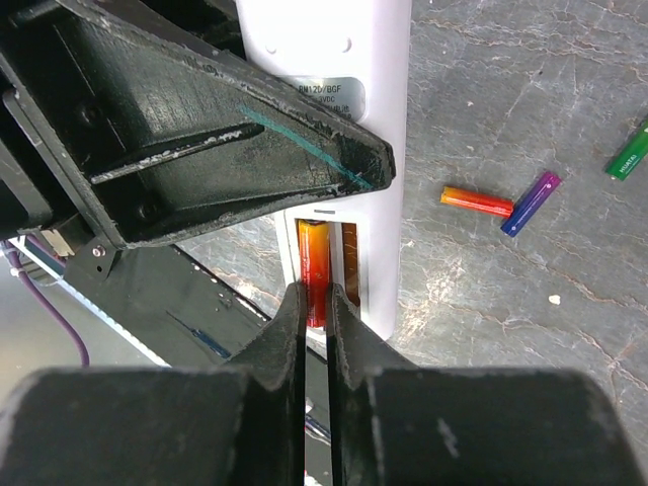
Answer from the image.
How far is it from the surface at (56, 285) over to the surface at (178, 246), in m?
0.175 meters.
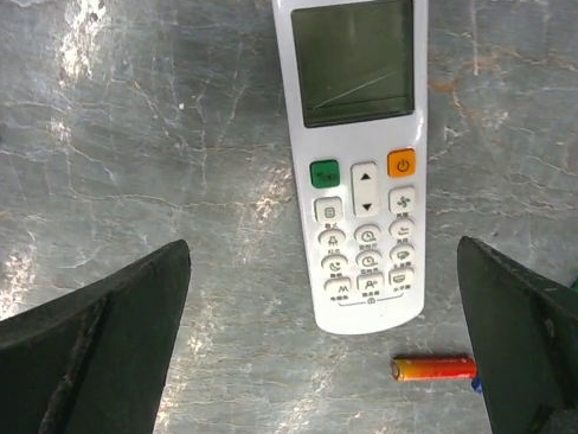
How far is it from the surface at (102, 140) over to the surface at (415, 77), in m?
0.108 meters.
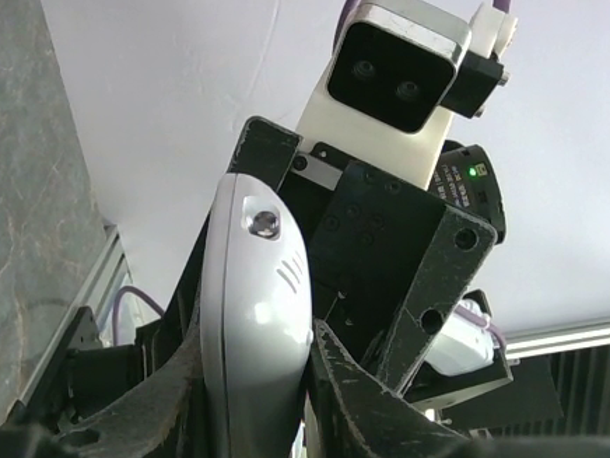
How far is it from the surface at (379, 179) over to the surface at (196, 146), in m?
0.545 meters.
